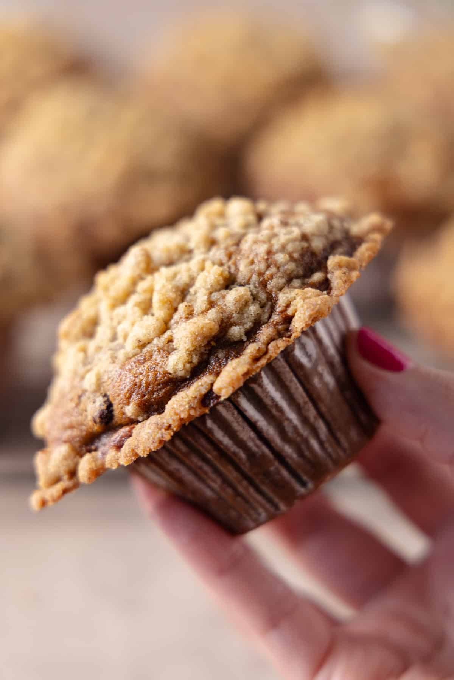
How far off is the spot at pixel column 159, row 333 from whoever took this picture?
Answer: ~189mm
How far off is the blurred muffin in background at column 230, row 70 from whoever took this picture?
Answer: ~385mm
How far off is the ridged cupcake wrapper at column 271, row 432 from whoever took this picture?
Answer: ~195mm
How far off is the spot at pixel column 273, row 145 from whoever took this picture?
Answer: ~364mm
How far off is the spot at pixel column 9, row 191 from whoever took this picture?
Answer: ~331mm
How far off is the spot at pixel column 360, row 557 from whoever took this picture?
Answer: ~265mm
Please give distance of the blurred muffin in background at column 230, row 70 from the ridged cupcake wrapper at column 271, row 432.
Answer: ~229mm
